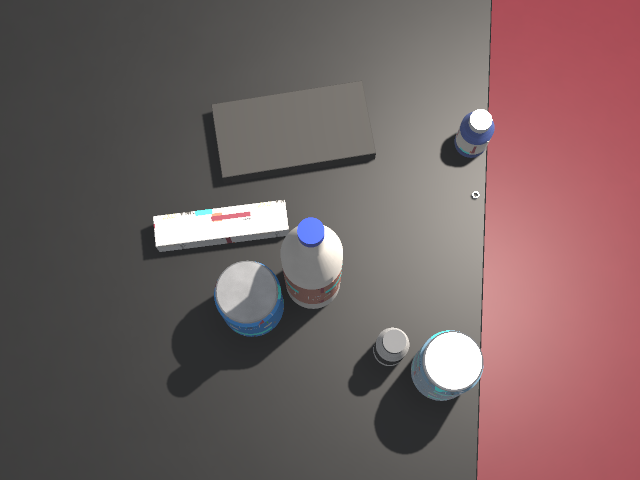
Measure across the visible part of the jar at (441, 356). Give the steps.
Actual size ≈ 7.7 cm
Opposite edges: (432, 336), (460, 393)
Apparent size = √((460 − 432)² + (393 − 336)²) = 64 px
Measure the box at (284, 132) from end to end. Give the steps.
Actual size ≈ 21.8 cm
Opposite edges: (217, 143), (369, 119)
Apparent size = √((369 − 217)² + (143 − 119)²) = 154 px
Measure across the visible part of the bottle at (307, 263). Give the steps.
Actual size ≈ 7.2 cm
Opposite edges: (282, 263), (342, 263)
Apparent size = 342 − 282 = 60 px
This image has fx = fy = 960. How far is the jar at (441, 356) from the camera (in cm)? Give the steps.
Depth = focal length × actual size / apparent size = 960 × 7.7 / 64 = 115.5 cm
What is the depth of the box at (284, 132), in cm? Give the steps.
Depth = focal length × actual size / apparent size = 960 × 21.8 / 154 = 135.9 cm
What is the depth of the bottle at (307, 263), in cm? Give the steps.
Depth = focal length × actual size / apparent size = 960 × 7.2 / 60 = 115.2 cm
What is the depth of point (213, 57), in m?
1.418
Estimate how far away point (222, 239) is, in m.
1.327
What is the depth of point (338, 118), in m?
1.365
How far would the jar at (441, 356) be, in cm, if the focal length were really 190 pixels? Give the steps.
Depth = focal length × actual size / apparent size = 190 × 7.7 / 64 = 22.9 cm
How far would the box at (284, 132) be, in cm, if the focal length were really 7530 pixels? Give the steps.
Depth = focal length × actual size / apparent size = 7530 × 21.8 / 154 = 1065.9 cm
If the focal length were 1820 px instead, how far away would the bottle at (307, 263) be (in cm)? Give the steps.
Depth = focal length × actual size / apparent size = 1820 × 7.2 / 60 = 218.4 cm
